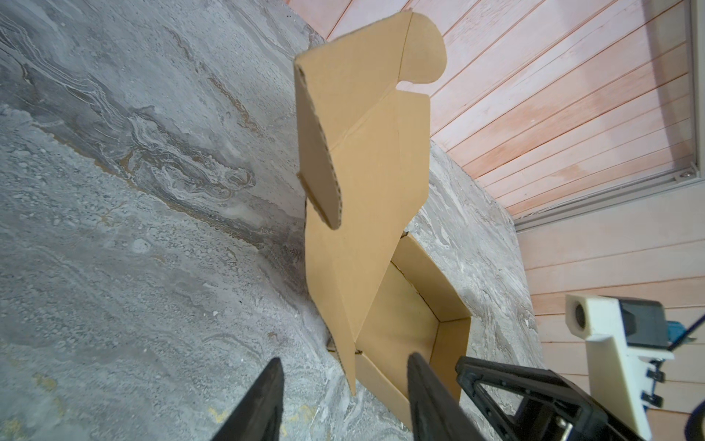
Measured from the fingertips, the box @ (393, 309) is 235 mm away.
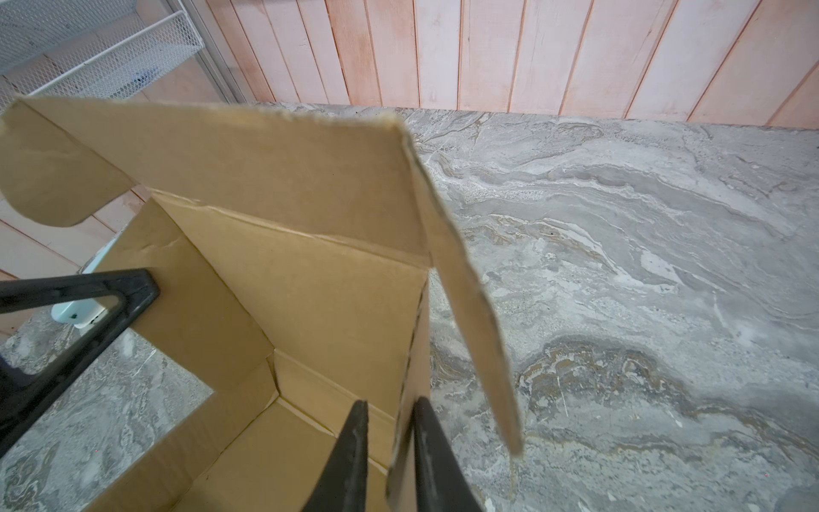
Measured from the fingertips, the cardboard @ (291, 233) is 71 mm away.
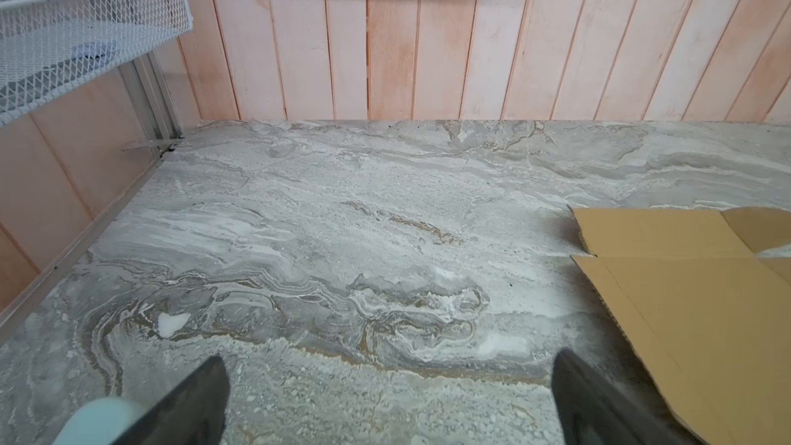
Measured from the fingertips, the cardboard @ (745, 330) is 290 mm away.
